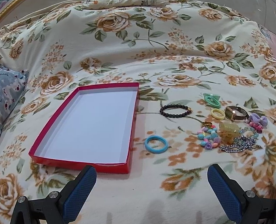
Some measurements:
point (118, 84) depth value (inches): 16.4
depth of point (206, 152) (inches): 7.6
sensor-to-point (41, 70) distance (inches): 21.8
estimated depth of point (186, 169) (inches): 6.8
